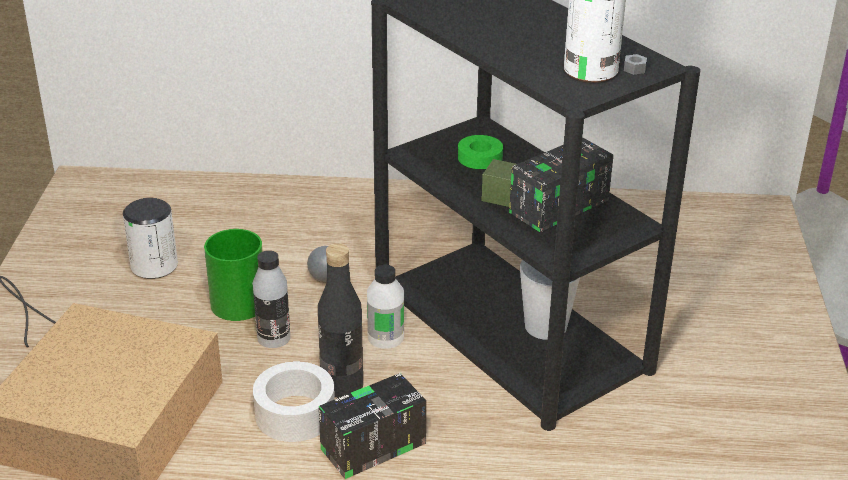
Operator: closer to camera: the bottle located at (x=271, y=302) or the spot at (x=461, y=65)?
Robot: Looking at the bottle located at (x=271, y=302) and the spot at (x=461, y=65), what sits nearer the lens is the bottle located at (x=271, y=302).
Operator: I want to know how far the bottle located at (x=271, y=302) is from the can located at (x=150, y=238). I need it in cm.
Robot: The Euclidean distance from the bottle located at (x=271, y=302) to the can located at (x=150, y=238) measures 26 centimeters.
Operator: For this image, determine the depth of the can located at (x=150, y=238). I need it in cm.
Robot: The camera is separated from the can located at (x=150, y=238) by 194 centimeters.
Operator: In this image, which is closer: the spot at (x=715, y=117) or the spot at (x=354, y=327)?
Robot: Of the spot at (x=715, y=117) and the spot at (x=354, y=327), nearest the camera position is the spot at (x=354, y=327).
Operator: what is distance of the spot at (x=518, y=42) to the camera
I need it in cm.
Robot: The spot at (x=518, y=42) lies at roughly 160 centimeters from the camera.
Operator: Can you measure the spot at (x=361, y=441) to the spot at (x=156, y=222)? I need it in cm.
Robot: The spot at (x=361, y=441) and the spot at (x=156, y=222) are 54 centimeters apart.
